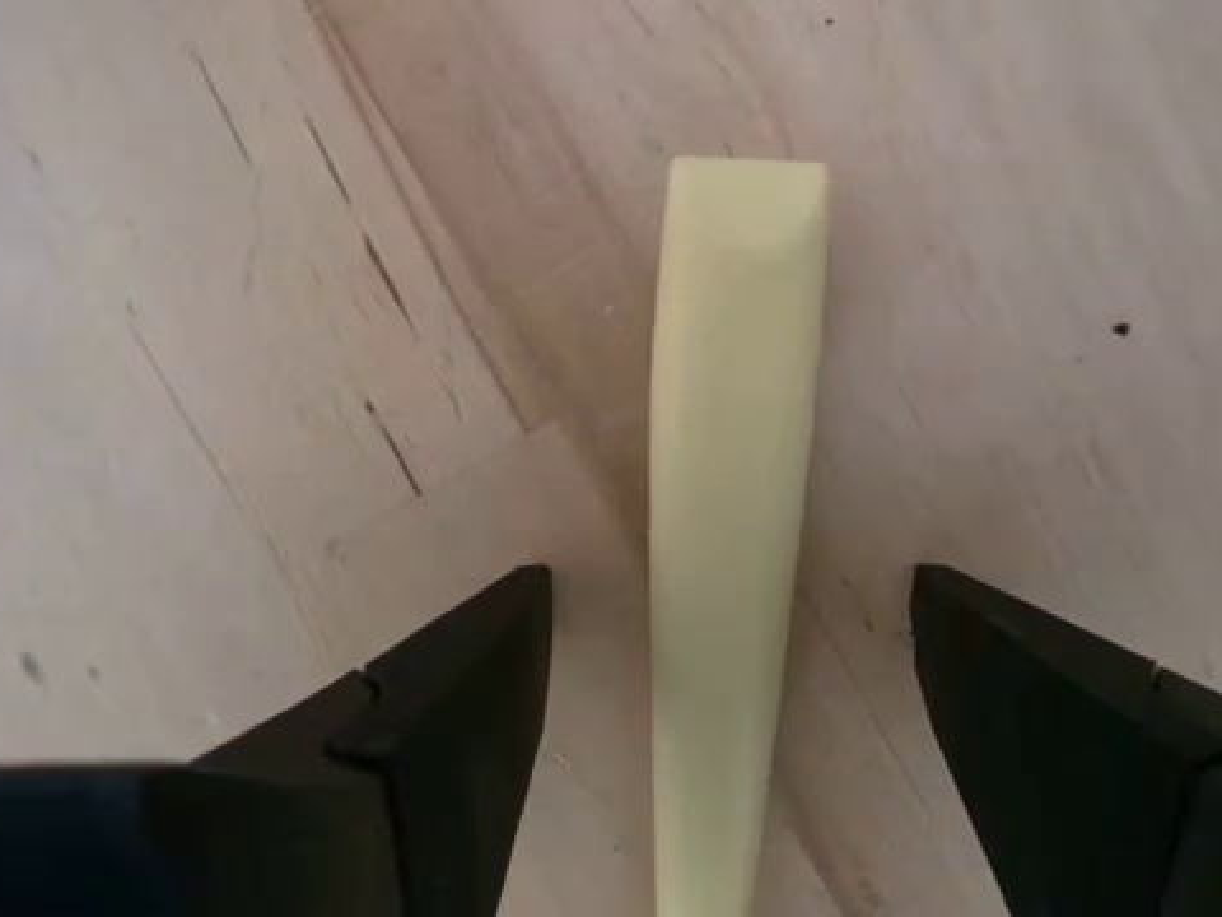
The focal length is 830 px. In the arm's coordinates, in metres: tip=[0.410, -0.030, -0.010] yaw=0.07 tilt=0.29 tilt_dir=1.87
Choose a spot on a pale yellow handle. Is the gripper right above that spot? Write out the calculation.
Pale yellow handle: pixel (729, 510)
Going straight down, the gripper lands at: (736, 610)
Error right in the picture: about -0.001 m
Error up in the picture: about 0.015 m
Picture right, in the arm's axes = (cos(yaw), sin(yaw)) = (cos(0.07), sin(0.07)) = (0.998, 0.070)
Picture up, in the arm's axes = (-sin(yaw), cos(yaw)) = (-0.070, 0.998)
Move = error right * picture right + error up * picture up = -0.001 * (0.998, 0.070) + 0.015 * (-0.070, 0.998) = (-0.002, 0.015) m
New position = tip + move = (0.410, -0.030) + (-0.002, 0.015) = (0.408, -0.015) m
Length of the move = sqrt((-0.002)^2 + 0.015^2) = 0.015 m
Lined up (within 0.02 m)? 0.015 < 0.02, so yes
